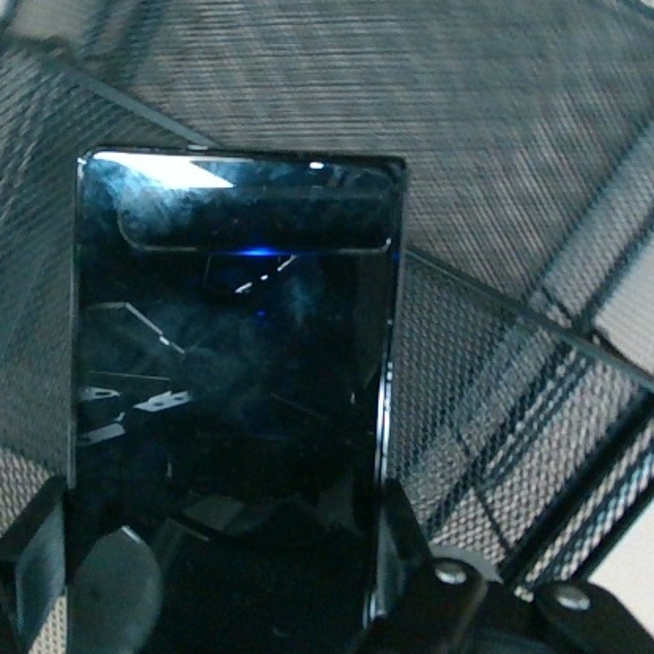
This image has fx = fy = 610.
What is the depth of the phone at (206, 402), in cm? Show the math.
True size ≈ 6.8 cm
Edge pixels: (75, 398), (389, 409)
Size in the image = √((389 - 75)² + (409 - 398)²) = 314 px
Depth = focal length · true size / size in the image = 610 · 6.8 / 314 = 13.2 cm
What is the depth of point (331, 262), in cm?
12.9
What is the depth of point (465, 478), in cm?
28.6
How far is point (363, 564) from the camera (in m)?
0.135
